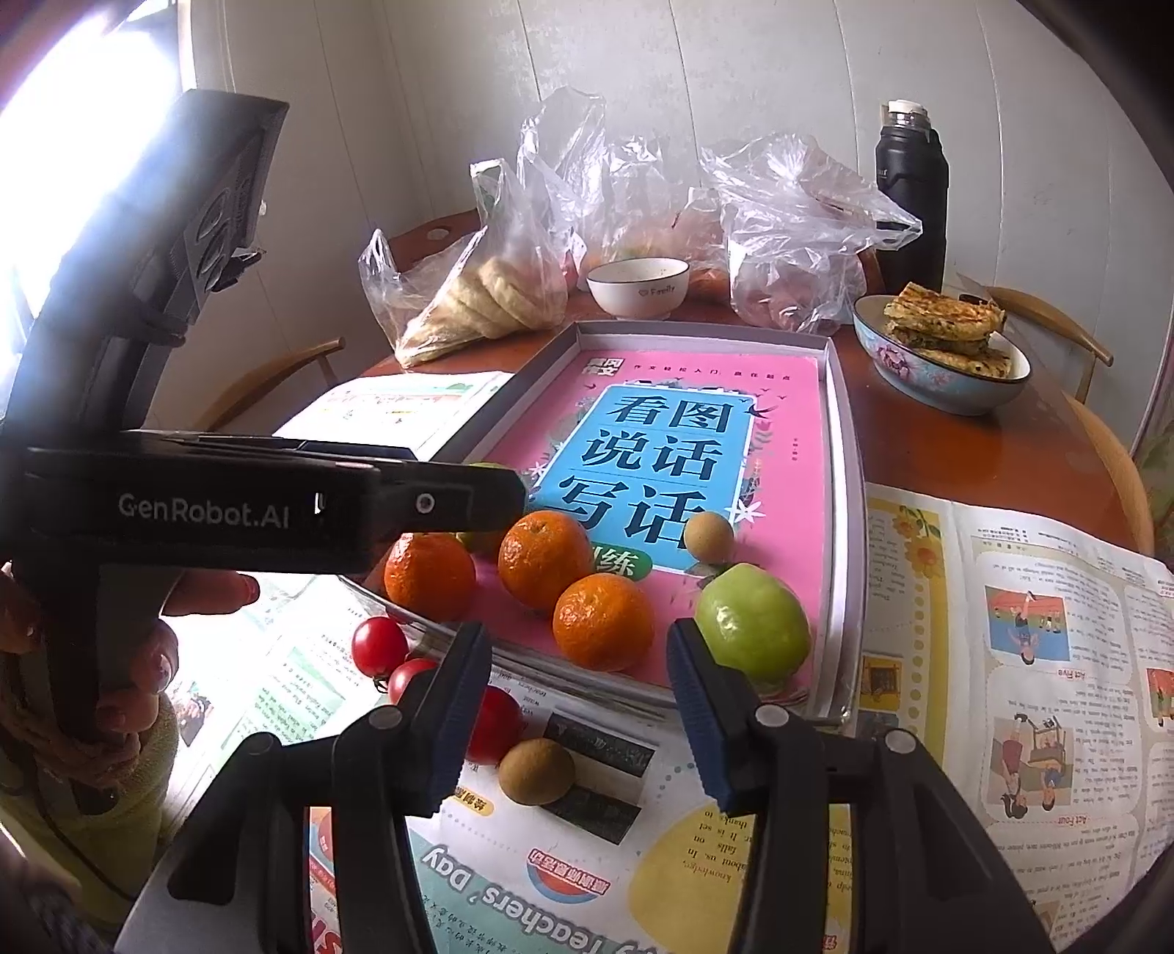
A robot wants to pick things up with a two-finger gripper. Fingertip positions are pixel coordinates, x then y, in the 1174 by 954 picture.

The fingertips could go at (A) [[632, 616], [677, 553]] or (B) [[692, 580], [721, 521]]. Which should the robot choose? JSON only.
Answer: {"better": "B", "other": "misses"}

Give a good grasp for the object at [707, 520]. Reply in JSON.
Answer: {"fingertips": [[652, 529], [767, 568]]}

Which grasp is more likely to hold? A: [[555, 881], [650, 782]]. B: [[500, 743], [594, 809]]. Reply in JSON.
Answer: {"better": "B", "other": "misses"}

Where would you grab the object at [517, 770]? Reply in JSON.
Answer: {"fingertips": [[494, 821], [588, 733]]}

